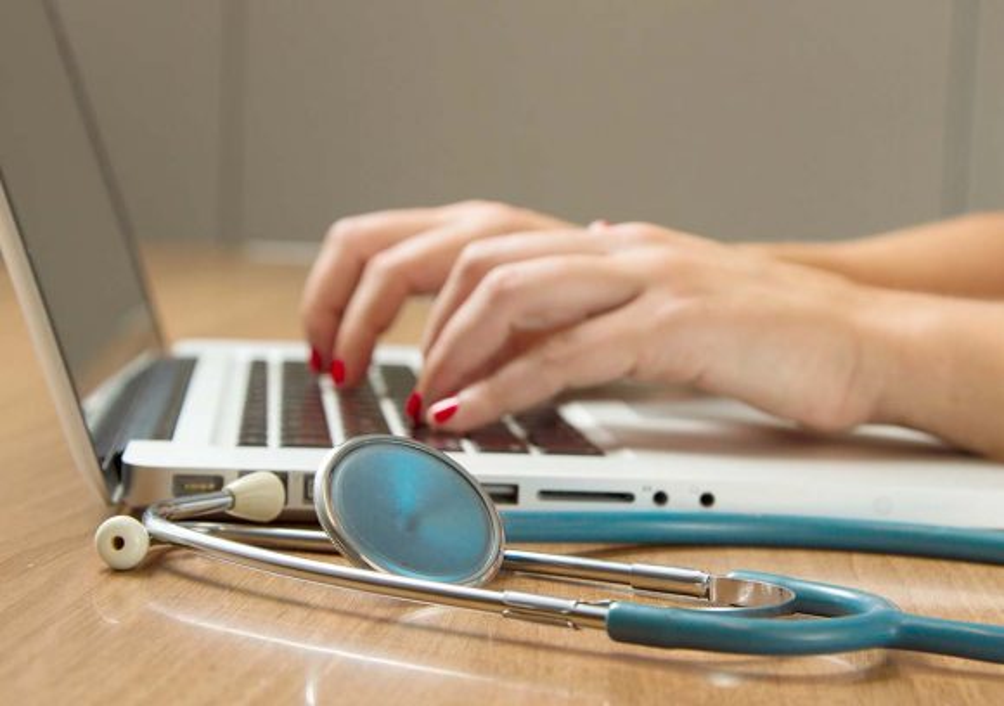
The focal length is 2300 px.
I want to know how far the laptop trackpad is from the camera. Use centimeters.
Answer:
69.0
i need the depth for the laptop keyboard
Use centimeters.
Answer:
68.7
Tell me whether the stethoscope chest piece is closer to the camera than point (843, 326). Yes or no?
Answer:
yes
I'd like the distance from the camera to the stethoscope metal stem at (559, 570). Use centimeters.
Answer:
51.4
Kindly provide the distance between the laptop keyboard at (374, 419) and the laptop trackpad at (733, 430). Use centimeters.
Answer:
10.8
How long would a straight line from the stethoscope chest piece at (409, 511) to the stethoscope metal stem at (559, 570) be in centimeters?
Answer:
3.6
the depth at point (695, 485) in centimeters?
Answer:
58.7
What is the distance between point (843, 326) and point (695, 485), measured point to point in centimeters?
Answer:
10.6
